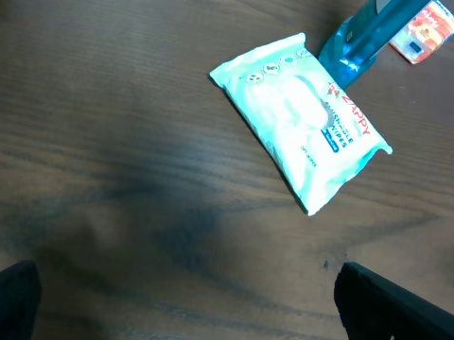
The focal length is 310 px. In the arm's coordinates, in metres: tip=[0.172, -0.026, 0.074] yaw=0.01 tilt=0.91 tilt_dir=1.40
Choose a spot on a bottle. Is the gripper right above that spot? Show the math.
Bottle: at (369, 28)
Spot straight below the gripper: (148, 293)
Error right in the image ≈ 0.146 m
Error up in the image ≈ 0.182 m
Image right, in the arm's axes = (cos(yaw), sin(yaw)) = (cos(0.01), sin(0.01)) = (1.000, 0.010)
Image up, in the arm's axes = (-sin(yaw), cos(yaw)) = (-0.010, 1.000)
Move = error right * image right + error up * image up = 0.146 * (1.000, 0.010) + 0.182 * (-0.010, 1.000) = (0.144, 0.183) m
Target = tip + move = (0.172, -0.026) + (0.144, 0.183) = (0.316, 0.157) m
Length of the move = sqrt(0.144^2 + 0.183^2) = 0.233 m
Lined up (within 0.02 m)? 0.233 >= 0.02, so no
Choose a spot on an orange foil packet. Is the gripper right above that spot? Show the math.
Orange foil packet: at (430, 28)
Spot straight below the gripper: (148, 293)
Error right in the image ≈ 0.257 m
Error up in the image ≈ 0.243 m
Image right, in the arm's axes = (cos(yaw), sin(yaw)) = (cos(0.01), sin(0.01)) = (1.000, 0.010)
Image up, in the arm's axes = (-sin(yaw), cos(yaw)) = (-0.010, 1.000)
Move = error right * image right + error up * image up = 0.257 * (1.000, 0.010) + 0.243 * (-0.010, 1.000) = (0.255, 0.246) m
Target = tip + move = (0.172, -0.026) + (0.255, 0.246) = (0.427, 0.220) m
Length of the move = sqrt(0.255^2 + 0.246^2) = 0.354 m
Lined up (within 0.02 m)? 0.354 >= 0.02, so no
